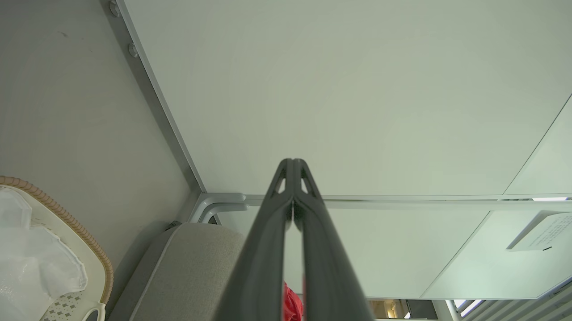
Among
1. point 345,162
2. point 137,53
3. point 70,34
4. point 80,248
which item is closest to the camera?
point 80,248

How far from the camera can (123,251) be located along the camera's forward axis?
58.7 centimetres

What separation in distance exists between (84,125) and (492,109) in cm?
105.2

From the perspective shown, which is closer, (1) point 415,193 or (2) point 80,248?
(2) point 80,248

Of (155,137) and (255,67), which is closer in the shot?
(255,67)

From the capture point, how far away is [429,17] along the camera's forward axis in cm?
46.8

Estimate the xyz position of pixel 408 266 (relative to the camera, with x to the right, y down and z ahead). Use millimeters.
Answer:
(591, 469, 1036)

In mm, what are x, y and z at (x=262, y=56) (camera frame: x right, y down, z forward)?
(-64, -295, 557)

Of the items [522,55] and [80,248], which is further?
[522,55]

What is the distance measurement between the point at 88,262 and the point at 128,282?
0.944 ft

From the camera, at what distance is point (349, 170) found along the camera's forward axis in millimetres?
761

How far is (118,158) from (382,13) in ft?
2.511

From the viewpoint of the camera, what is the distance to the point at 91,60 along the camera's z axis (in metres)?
0.513

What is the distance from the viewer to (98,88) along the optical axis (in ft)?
1.747

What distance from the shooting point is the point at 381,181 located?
77.2 cm

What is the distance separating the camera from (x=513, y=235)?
0.818 m

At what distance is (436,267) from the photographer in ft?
3.342

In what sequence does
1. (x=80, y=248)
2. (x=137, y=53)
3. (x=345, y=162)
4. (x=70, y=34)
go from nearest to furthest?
(x=80, y=248) < (x=70, y=34) < (x=137, y=53) < (x=345, y=162)

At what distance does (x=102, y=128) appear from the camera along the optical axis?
545 mm

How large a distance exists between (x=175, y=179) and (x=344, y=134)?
658 mm

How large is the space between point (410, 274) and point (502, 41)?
3.378ft

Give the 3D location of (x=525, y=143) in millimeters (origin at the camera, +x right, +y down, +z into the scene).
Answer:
(712, -81, 610)

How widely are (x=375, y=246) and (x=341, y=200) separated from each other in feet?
1.052
